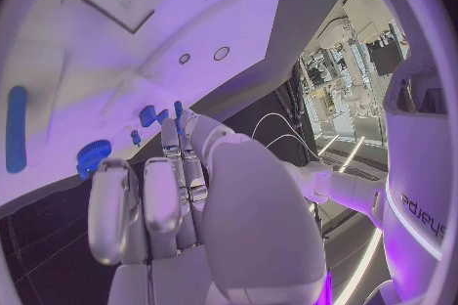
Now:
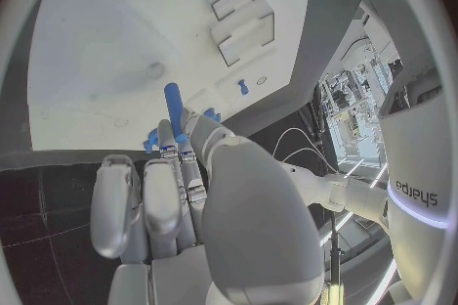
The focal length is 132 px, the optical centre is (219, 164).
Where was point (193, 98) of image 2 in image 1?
[114, 101]
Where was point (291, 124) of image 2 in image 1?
[270, 108]
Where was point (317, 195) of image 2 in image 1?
[301, 190]
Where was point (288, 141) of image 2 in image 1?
[268, 126]
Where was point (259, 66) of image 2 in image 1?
[214, 32]
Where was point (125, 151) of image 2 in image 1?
[62, 180]
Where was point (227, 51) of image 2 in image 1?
[118, 4]
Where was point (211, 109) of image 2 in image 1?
[150, 110]
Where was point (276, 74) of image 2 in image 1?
[246, 46]
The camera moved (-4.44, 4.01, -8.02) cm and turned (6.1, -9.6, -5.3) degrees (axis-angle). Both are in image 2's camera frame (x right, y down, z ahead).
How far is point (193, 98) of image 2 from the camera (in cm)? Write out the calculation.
In image 1: (114, 101)
Lens distortion: too large to triangulate
Depth ≈ 21.3 cm
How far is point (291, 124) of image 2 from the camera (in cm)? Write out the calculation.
In image 1: (270, 108)
Lens distortion: too large to triangulate
Depth ≈ 67.1 cm
